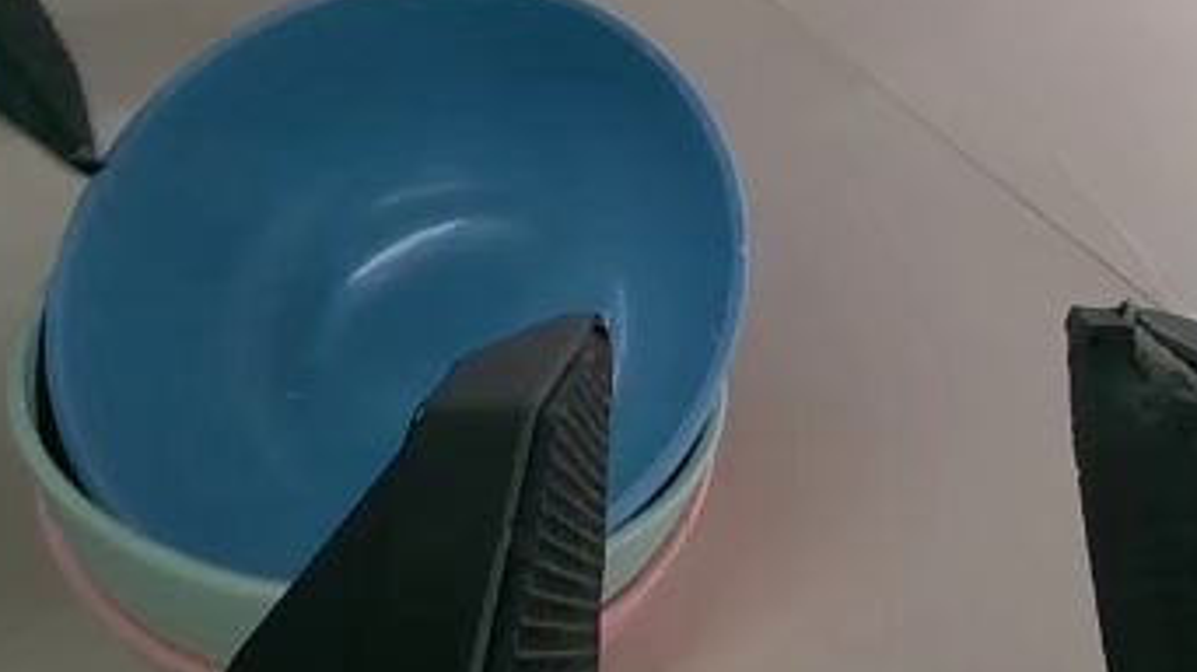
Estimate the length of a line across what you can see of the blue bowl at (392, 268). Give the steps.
Physical size ~ 12.8 cm
Opposite edges: (46, 325), (744, 212)
Size in the image = sqrt((744 - 46)**2 + (325 - 212)**2) = 707 px
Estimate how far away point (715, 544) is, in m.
0.314
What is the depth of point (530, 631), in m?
0.067
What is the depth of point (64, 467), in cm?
24.1
